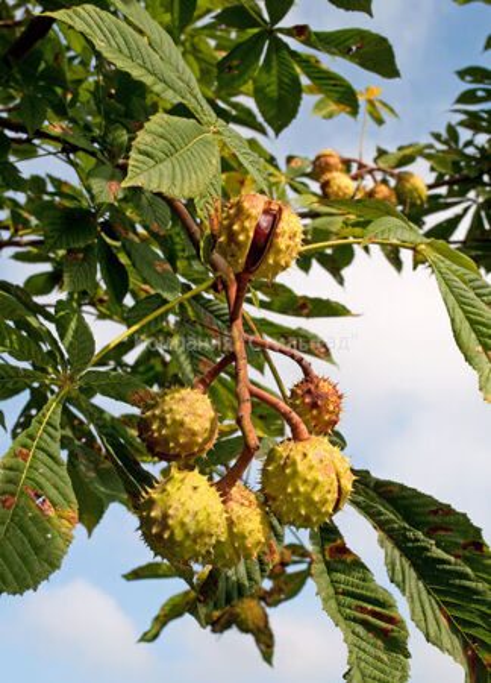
3D distance between the brown twig at <240, 384> and the reddish stem at <284, 352> - 71 millimetres
the spiky green seed pod at <306, 481> distance from viewpoint - 721 millimetres
d(the green leaf at <355, 49>, the spiky green seed pod at <306, 481>) - 465 millimetres
